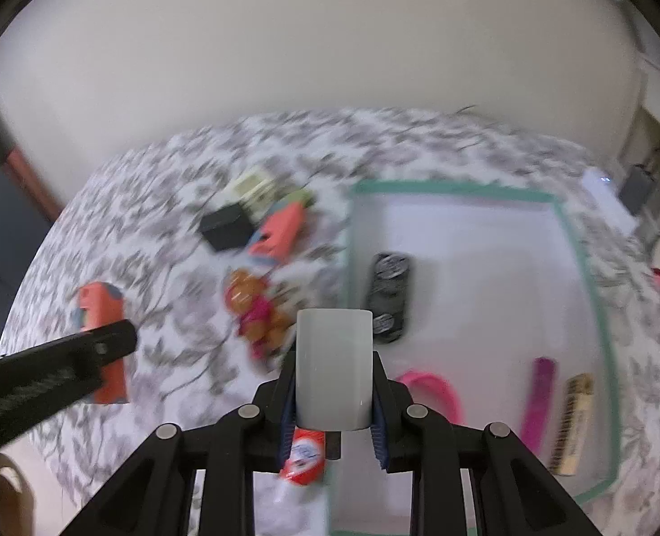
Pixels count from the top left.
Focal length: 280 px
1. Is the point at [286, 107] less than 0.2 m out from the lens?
No.
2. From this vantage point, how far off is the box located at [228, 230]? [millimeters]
258 mm.
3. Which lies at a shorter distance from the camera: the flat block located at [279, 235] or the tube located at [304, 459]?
The tube.
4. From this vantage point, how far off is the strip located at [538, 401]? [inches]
5.6 in.
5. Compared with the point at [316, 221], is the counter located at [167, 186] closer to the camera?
No.
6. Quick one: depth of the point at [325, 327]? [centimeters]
9.6 cm.
